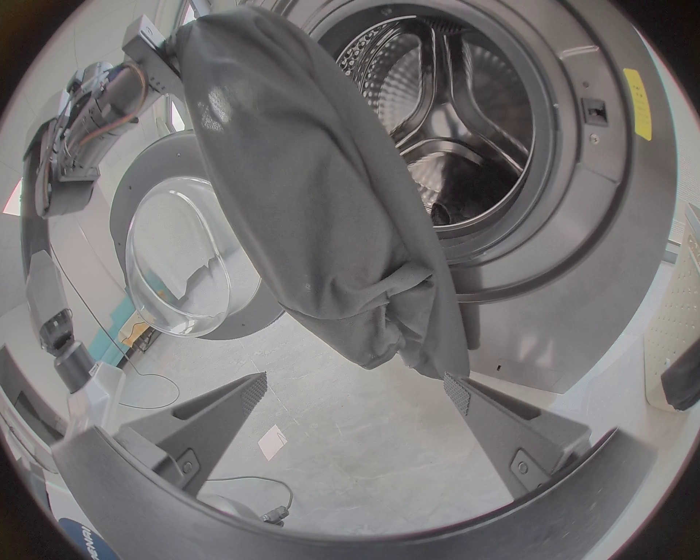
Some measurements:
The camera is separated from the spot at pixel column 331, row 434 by 38 cm.
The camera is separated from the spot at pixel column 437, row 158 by 39 cm.
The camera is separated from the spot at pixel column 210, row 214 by 26 cm.
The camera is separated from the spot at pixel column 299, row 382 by 54 cm.
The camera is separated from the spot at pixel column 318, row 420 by 42 cm.
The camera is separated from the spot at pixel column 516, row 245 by 16 cm.
